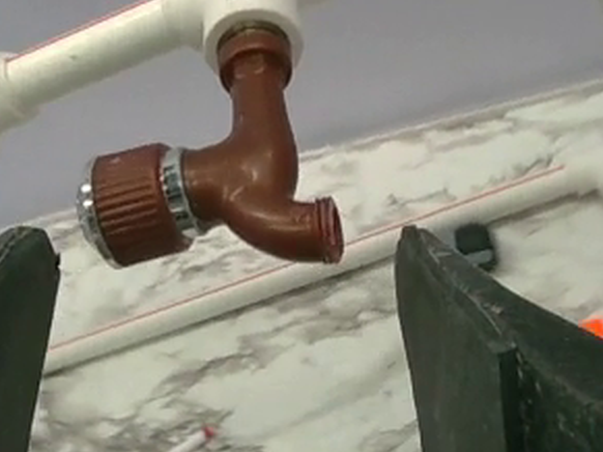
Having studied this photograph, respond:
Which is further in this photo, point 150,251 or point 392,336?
point 392,336

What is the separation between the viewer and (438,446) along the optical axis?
0.394ft

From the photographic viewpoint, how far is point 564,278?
24.92 inches

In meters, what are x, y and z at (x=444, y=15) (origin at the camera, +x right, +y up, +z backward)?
(0.129, 0.191, -0.730)

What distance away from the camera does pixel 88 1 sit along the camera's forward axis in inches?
29.52

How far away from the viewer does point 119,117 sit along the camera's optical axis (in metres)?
0.866

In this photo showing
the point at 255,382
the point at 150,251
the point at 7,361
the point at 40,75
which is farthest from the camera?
the point at 255,382

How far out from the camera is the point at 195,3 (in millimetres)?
307

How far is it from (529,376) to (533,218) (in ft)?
2.038

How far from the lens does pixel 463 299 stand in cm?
10.7

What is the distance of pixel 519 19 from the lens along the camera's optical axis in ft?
2.384

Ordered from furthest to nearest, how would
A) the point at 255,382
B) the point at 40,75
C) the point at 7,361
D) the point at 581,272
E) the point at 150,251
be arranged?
the point at 255,382 > the point at 581,272 > the point at 40,75 > the point at 150,251 > the point at 7,361

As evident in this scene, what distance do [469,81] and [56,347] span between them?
473 millimetres

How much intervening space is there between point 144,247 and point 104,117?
2.134 feet

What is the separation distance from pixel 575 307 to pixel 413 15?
0.294 meters

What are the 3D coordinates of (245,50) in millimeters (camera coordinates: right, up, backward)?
(-20, 62, -282)

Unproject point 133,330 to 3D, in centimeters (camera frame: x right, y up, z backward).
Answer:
(-15.7, -9.6, -76.1)

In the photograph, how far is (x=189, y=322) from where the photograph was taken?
2.480 feet

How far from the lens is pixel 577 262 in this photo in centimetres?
63.8

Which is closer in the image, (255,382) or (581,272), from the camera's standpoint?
(581,272)

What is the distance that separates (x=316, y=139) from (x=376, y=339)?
0.266 m

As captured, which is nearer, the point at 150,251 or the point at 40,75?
the point at 150,251

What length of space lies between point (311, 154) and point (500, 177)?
212mm
